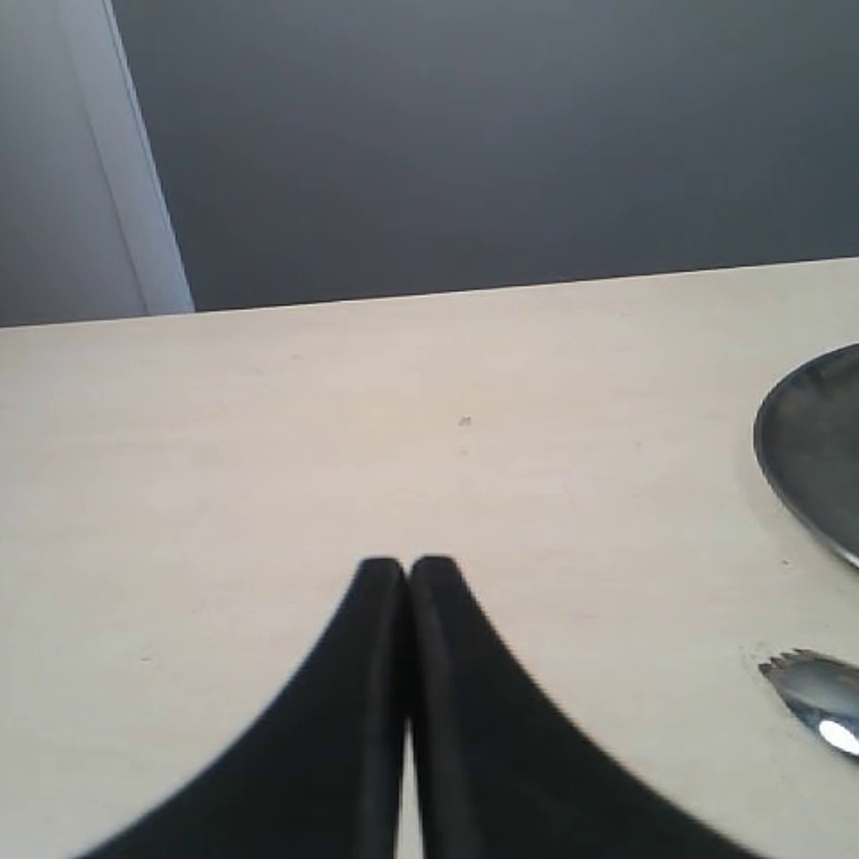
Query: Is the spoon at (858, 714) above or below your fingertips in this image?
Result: below
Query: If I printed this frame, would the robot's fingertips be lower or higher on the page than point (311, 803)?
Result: higher
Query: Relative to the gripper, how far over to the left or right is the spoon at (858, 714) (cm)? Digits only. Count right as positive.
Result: 16.3
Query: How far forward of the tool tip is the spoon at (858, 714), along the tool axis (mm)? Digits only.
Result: 156
